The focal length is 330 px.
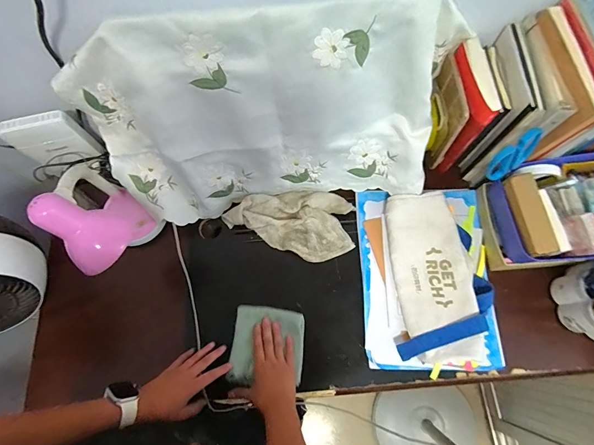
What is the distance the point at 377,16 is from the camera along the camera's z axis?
0.508 m

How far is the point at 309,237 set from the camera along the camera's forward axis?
732mm

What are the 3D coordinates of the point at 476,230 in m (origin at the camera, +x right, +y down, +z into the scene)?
(0.390, 0.017, 0.728)

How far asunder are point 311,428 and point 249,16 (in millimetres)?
1339

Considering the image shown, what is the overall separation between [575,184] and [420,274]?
31.8 centimetres

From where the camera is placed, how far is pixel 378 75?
0.572 metres

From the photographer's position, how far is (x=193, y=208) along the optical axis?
0.731m

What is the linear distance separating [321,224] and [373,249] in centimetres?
12.4

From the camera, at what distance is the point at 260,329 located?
25.94 inches

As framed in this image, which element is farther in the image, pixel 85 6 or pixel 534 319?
pixel 534 319

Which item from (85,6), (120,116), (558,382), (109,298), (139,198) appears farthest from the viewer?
(558,382)

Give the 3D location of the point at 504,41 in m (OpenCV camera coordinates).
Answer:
(0.373, -0.326, 0.601)

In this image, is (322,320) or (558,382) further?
(558,382)

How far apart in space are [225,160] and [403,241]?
0.400 m

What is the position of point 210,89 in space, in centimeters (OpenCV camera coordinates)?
(-14.8, -22.9, 57.4)

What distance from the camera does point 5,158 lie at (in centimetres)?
80.6

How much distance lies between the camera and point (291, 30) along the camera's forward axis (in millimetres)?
512

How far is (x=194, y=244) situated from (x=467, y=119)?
2.026 ft

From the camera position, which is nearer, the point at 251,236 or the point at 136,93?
the point at 136,93

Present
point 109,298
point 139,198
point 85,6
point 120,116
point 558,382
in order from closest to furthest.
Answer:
point 85,6 → point 120,116 → point 139,198 → point 109,298 → point 558,382

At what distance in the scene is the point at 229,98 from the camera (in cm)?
58.4

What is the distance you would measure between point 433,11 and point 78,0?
0.560 meters

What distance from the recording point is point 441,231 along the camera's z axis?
2.246 feet
